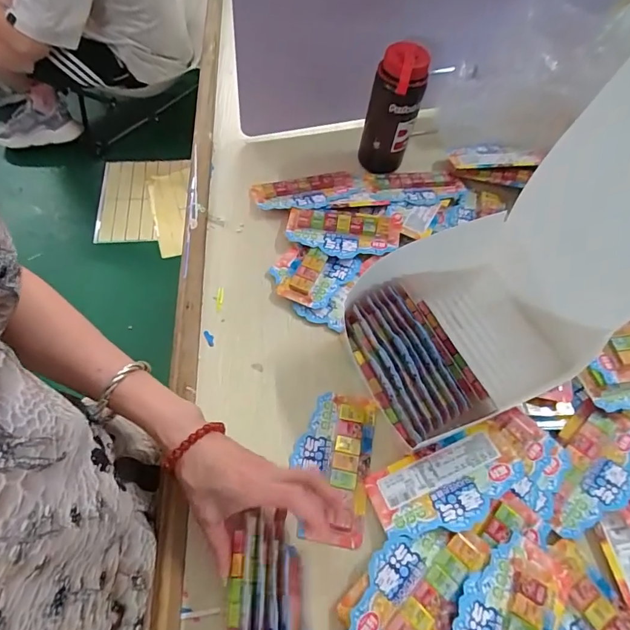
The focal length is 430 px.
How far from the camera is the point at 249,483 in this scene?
0.342 meters

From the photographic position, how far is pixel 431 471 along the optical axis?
419 mm

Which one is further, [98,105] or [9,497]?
[98,105]

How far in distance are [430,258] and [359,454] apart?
0.715 ft

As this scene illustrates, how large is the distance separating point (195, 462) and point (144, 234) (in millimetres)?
1207

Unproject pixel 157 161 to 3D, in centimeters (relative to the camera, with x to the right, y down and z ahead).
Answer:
(-55.7, -54.2, 150.1)

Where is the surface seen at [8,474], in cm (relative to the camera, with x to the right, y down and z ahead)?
(-13.9, 7.2, 19.2)

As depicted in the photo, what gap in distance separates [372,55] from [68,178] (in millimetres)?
1276

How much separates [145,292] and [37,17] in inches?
30.30

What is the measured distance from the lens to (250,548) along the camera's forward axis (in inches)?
14.31

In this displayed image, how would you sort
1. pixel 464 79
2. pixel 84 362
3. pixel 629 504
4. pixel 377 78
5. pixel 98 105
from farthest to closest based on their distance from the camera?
pixel 98 105 → pixel 464 79 → pixel 377 78 → pixel 629 504 → pixel 84 362

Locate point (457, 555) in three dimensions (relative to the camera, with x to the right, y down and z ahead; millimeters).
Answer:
(127, 215, 381)

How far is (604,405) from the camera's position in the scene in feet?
1.477

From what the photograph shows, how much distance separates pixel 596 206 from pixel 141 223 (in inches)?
51.81

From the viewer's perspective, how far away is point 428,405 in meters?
0.412

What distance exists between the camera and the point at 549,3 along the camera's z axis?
1.936ft

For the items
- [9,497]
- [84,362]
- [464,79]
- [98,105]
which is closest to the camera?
[9,497]

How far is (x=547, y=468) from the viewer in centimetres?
43.1

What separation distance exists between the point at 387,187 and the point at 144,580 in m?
0.534

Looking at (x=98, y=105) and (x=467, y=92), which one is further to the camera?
(x=98, y=105)

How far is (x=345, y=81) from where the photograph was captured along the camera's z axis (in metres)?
0.585

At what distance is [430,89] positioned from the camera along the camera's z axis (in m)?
0.672

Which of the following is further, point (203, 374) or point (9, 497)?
point (203, 374)
